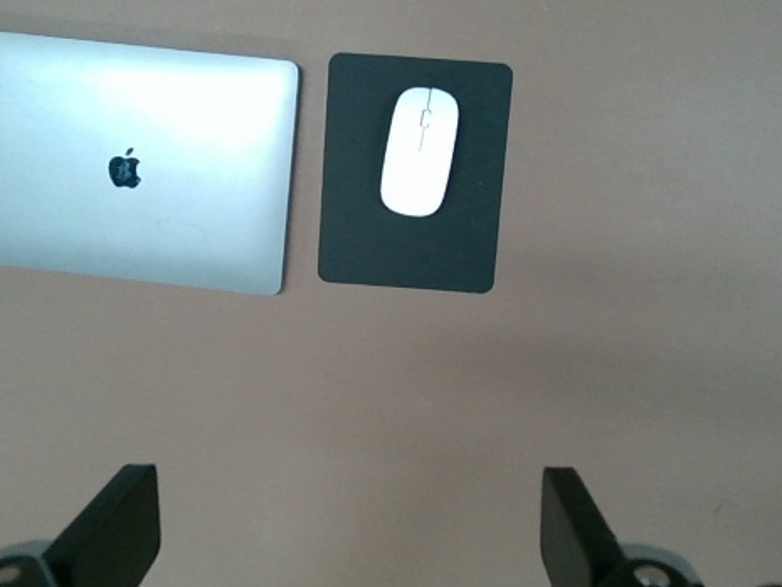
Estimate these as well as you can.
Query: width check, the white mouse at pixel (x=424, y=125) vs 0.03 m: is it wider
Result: yep
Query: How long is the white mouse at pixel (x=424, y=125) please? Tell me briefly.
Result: Maybe 0.111 m.
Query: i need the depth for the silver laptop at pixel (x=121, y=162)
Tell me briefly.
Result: Around 0.592 m.
